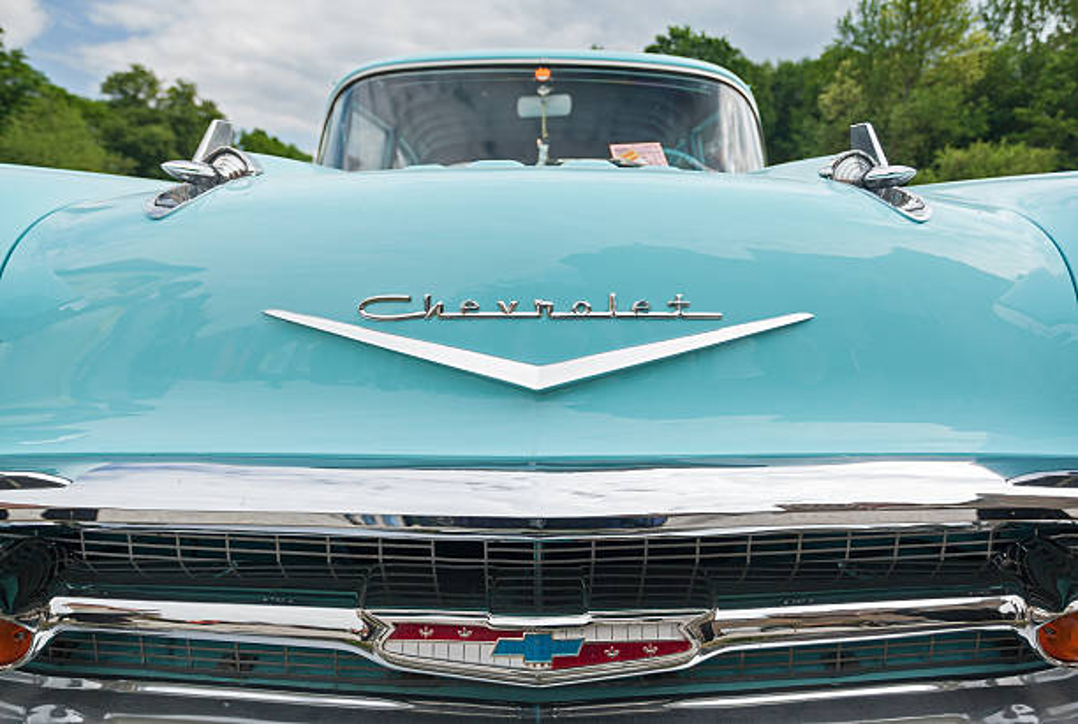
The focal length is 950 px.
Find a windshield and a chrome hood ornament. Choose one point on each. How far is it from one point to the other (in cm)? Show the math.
Windshield: at (541, 118), depth ~ 250.4 cm
Chrome hood ornament: at (524, 369), depth ~ 132.5 cm
Gap in the image plane ~ 65.2 cm
Depth gap = 250.4 - 132.5 = 117.9 cm
Straight-line distance = sqrt(gap in the image plane**2 + depth gap**2) = sqrt(65.2**2 + 117.9**2) = 134.7 cm
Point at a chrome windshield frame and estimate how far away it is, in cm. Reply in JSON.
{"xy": [525, 64], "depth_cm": 251.9}
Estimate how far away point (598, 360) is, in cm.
133.5
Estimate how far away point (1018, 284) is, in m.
1.416
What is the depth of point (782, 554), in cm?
133.5
